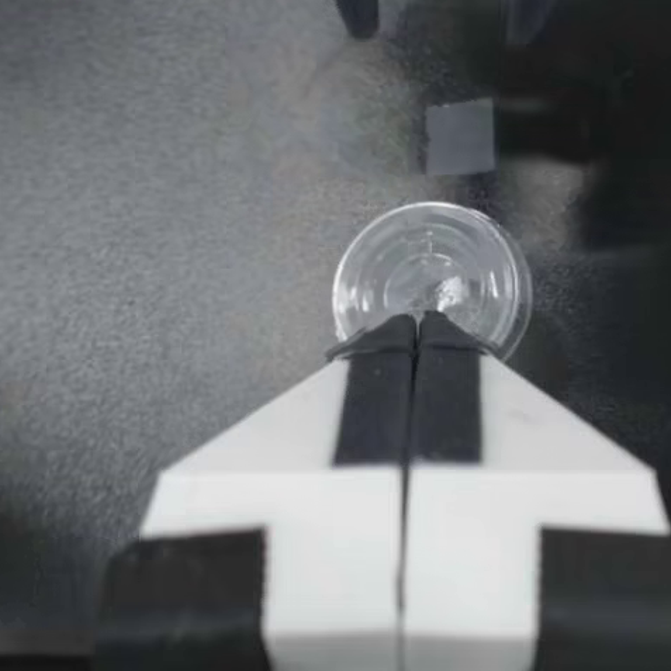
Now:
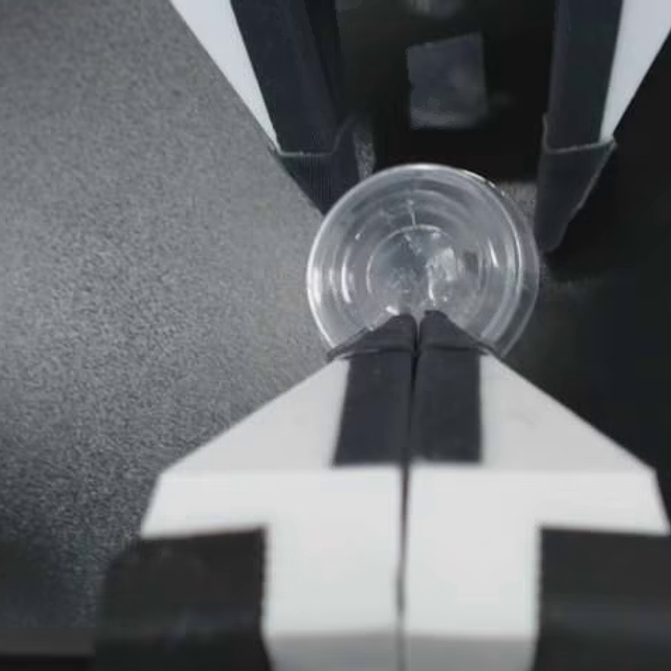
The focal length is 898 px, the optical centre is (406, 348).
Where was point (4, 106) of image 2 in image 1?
[58, 135]
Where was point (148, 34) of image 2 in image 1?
[194, 79]
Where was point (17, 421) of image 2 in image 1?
[58, 419]
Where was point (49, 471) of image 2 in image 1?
[86, 467]
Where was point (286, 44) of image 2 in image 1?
moved
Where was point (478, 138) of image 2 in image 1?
[487, 187]
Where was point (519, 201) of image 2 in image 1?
[521, 244]
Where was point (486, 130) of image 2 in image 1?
[494, 180]
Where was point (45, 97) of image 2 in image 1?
[96, 129]
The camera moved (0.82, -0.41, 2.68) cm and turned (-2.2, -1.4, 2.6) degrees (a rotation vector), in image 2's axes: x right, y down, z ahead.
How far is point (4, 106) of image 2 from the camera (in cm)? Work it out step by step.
Match in image 1: (58, 135)
Lens distortion: small
Without the rotation = (58, 135) rotated by (2.2, 1.4, -2.6) degrees = (70, 116)
Parallax in x = 70 - 4 = 66 px
Pixels from centre = 70 - 406 = -336 px
Depth = (focal length × move right - pixels from centre × move ahead) / parallax = (898 × 0.82 - (-336) × 2.68) / 66 = (736.36 - (-900.48)) / 66 = 1636.84 / 66 = 24.8 cm
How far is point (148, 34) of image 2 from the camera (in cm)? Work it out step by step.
Match in image 1: (194, 79)
Lens distortion: small
Without the rotation = (194, 79) rotated by (2.2, 1.4, -2.6) degrees = (202, 52)
Parallax in x = 202 - 148 = 54 px
Pixels from centre = 202 - 406 = -204 px
Depth = (focal length × move right - pixels from centre × move ahead) / parallax = (898 × 0.82 - (-204) × 2.68) / 54 = (736.36 - (-546.72)) / 54 = 1283.08 / 54 = 23.8 cm
